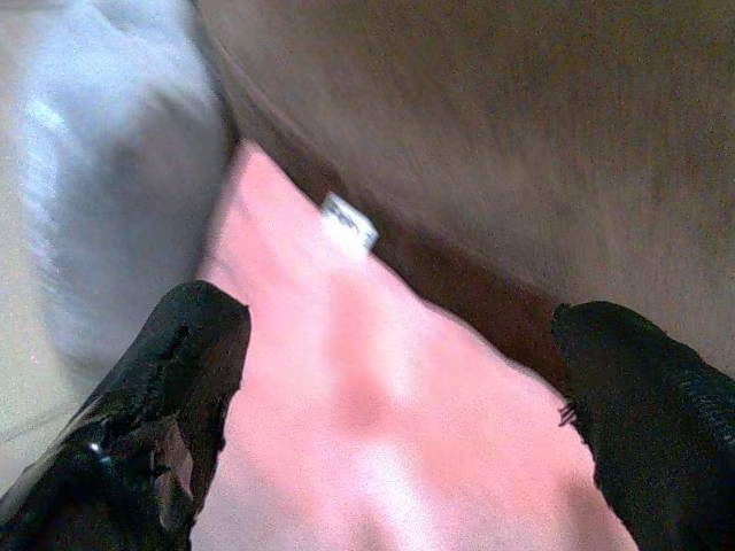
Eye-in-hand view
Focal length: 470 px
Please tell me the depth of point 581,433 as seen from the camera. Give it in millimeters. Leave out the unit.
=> 99
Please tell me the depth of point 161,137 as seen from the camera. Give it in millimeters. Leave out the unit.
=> 267
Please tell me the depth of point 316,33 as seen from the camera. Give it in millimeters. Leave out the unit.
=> 231
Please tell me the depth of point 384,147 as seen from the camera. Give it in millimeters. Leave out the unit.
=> 203
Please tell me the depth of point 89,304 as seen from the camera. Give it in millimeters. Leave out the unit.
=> 309
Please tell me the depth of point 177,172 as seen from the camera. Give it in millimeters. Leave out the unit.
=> 284
